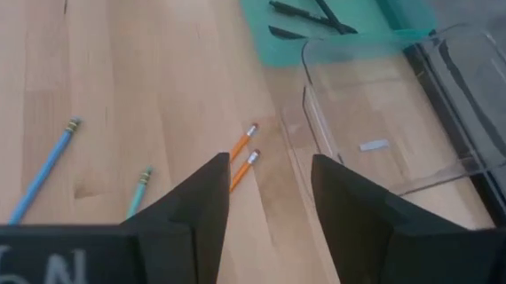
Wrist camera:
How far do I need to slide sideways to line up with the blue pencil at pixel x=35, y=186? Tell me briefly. From here, 216mm left.
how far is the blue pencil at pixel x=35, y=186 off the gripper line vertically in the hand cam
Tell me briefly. Estimate: 99mm down.
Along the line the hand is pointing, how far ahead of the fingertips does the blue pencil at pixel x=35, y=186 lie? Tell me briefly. 143mm along the approach axis.
